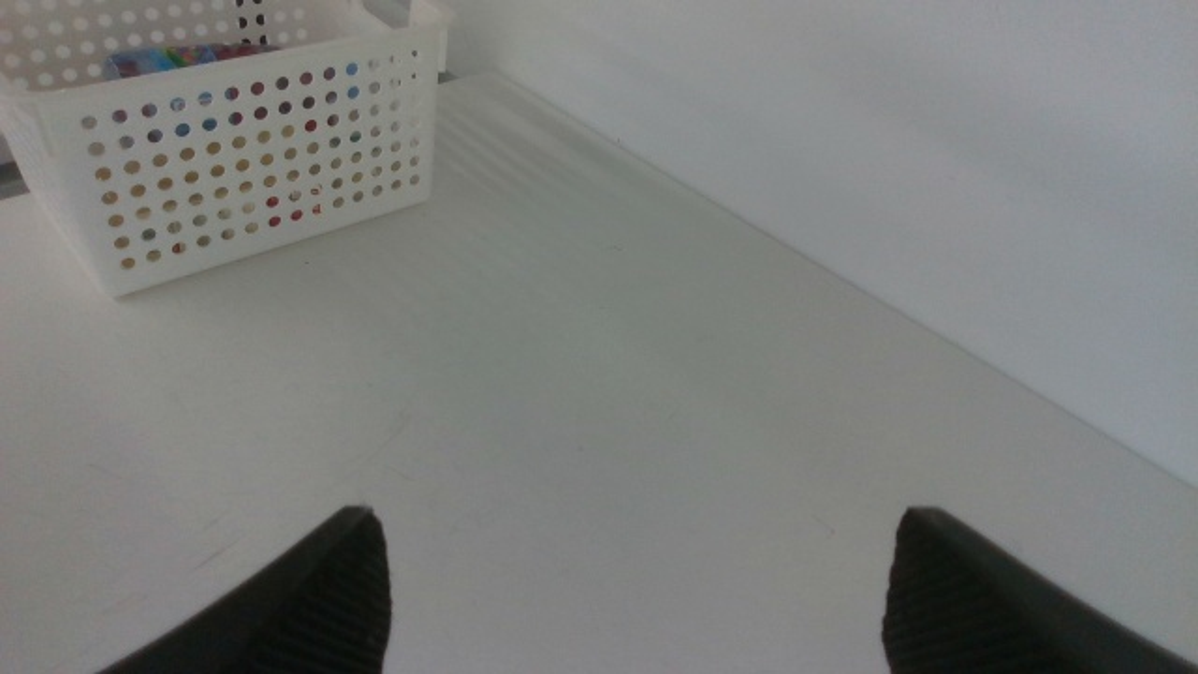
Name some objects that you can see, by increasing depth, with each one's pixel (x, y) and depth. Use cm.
1. white plastic basket: [150, 180]; 49.1 cm
2. colorful snack package: [128, 64]; 61.6 cm

